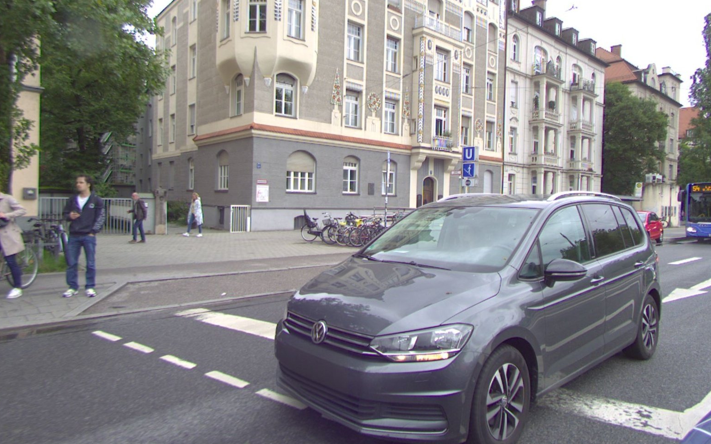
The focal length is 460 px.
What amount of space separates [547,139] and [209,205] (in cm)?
2872

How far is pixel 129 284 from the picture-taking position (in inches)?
309

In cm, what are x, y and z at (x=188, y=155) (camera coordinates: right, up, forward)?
(-1152, 439, 3088)

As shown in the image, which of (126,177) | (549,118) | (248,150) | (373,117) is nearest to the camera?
(248,150)

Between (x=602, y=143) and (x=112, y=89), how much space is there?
52.8 meters

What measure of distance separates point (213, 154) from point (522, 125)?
26.3 m

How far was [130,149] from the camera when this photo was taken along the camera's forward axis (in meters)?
75.9

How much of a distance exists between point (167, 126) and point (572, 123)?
37.4 meters

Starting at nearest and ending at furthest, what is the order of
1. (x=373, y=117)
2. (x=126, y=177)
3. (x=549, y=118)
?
(x=373, y=117) → (x=549, y=118) → (x=126, y=177)

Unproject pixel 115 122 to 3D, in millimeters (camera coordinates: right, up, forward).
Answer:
(-22376, 8869, 41394)

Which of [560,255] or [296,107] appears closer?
[560,255]

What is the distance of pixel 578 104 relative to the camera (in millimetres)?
45775

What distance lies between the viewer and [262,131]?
2202 cm

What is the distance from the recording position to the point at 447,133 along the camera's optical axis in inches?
1203

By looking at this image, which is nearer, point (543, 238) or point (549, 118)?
point (543, 238)

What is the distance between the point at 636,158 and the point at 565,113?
41.9 ft

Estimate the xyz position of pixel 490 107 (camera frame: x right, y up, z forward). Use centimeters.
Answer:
(1046, 858, 3550)

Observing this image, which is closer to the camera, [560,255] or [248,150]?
[560,255]

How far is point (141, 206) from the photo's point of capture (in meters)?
15.7

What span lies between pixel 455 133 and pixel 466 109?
314 centimetres

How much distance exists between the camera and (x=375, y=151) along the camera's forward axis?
2744cm

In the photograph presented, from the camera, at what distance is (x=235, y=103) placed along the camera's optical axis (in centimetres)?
2383

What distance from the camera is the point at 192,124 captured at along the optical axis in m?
31.1
